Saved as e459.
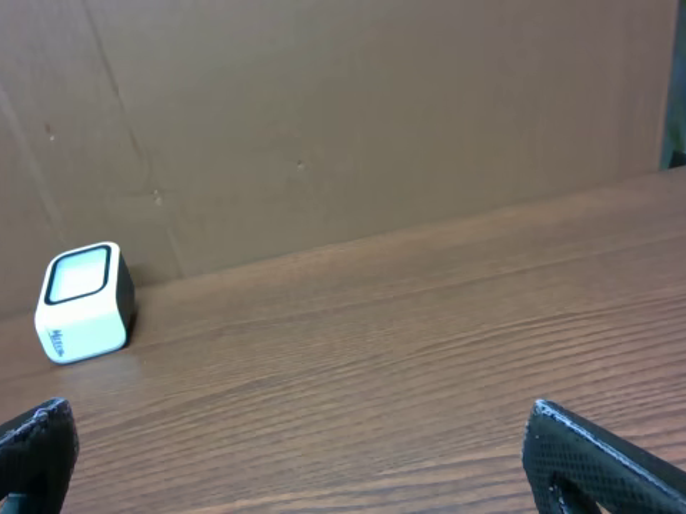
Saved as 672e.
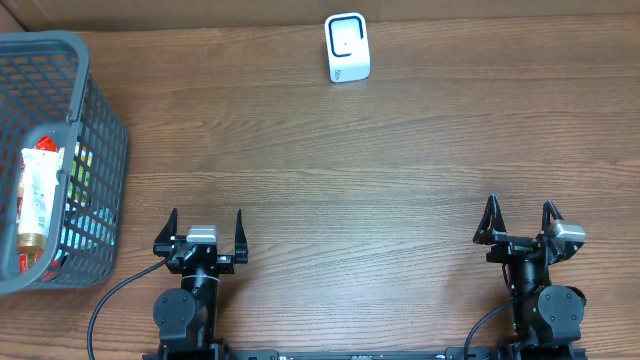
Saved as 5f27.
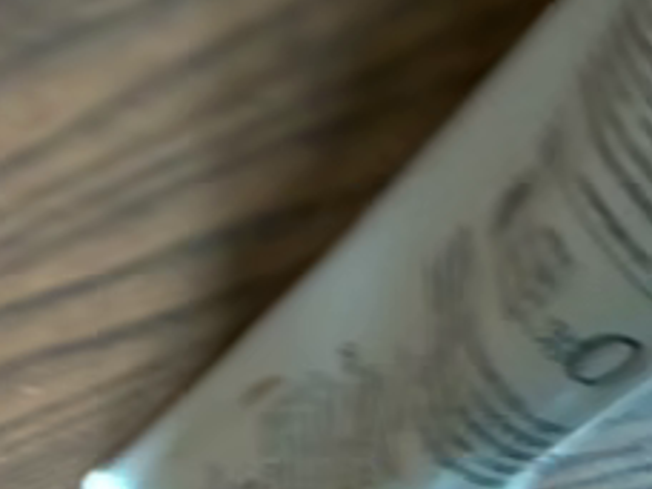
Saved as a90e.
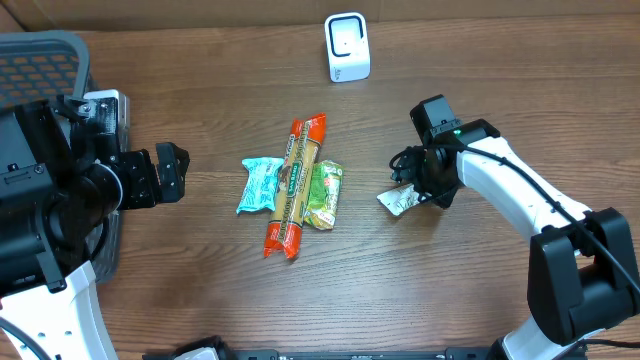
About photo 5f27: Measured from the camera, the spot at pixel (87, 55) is 0.134 m away.
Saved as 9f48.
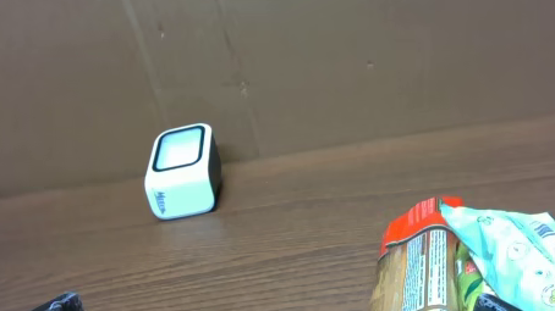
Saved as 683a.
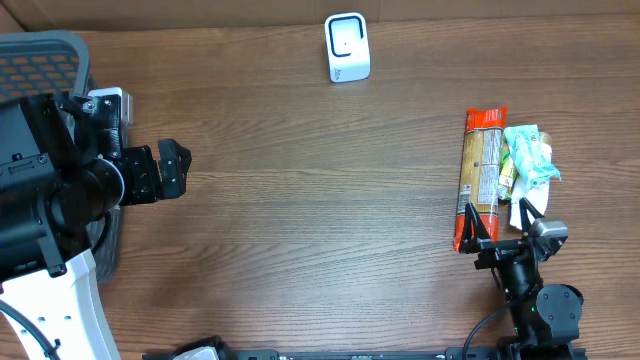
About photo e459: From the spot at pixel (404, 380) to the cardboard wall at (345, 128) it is 0.344 m.
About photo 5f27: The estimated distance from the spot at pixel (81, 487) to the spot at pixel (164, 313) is 0.041 m.
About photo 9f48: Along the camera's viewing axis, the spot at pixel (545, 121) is 0.548 m out.
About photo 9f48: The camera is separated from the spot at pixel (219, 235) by 0.475 m.
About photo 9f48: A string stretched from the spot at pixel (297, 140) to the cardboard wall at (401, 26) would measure 0.232 m.
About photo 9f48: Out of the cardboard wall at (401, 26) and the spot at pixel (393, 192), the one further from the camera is the cardboard wall at (401, 26).
